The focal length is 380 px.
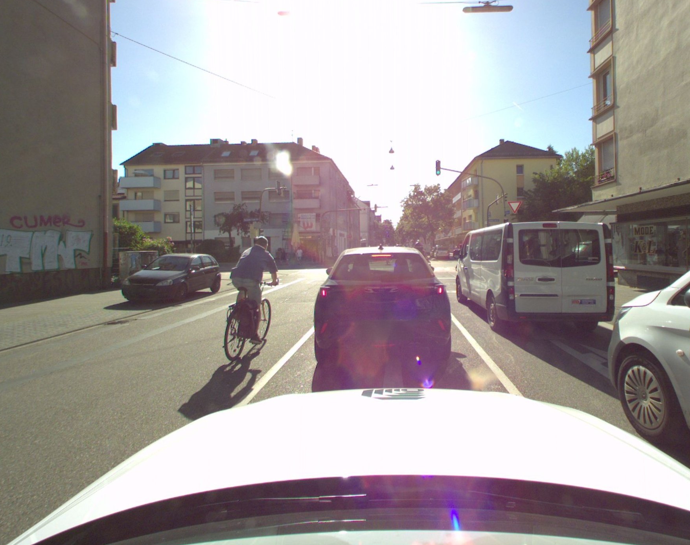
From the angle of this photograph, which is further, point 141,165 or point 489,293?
point 141,165

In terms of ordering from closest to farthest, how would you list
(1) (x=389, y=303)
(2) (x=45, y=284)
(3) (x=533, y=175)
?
1. (1) (x=389, y=303)
2. (2) (x=45, y=284)
3. (3) (x=533, y=175)

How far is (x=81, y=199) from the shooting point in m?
14.5

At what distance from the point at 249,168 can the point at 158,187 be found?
457 inches

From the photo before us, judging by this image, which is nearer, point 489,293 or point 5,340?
point 489,293

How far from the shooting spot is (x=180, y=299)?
40.7 feet

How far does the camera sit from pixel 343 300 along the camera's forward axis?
4713 millimetres

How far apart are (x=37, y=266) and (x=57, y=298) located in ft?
3.67

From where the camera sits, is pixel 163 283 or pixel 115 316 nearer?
pixel 115 316

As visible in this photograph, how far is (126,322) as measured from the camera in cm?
918

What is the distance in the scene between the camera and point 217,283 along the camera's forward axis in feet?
49.2

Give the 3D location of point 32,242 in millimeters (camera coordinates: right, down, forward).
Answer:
(-9325, -966, 12718)

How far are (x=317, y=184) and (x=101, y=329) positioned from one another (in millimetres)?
39854

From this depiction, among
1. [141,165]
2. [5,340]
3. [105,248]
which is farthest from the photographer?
[141,165]

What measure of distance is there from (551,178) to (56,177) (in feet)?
126

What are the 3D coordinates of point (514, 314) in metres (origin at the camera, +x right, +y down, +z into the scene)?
(2.77, 0.67, 5.94)

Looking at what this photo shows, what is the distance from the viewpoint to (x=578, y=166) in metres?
45.4

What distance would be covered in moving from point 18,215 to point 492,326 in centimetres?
1358

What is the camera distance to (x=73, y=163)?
14.1 m

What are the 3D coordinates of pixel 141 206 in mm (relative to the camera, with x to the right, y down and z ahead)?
(-24191, -8154, 48954)

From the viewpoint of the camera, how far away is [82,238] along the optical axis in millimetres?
14538

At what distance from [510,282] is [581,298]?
1.19 m

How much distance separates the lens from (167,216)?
52.3 metres
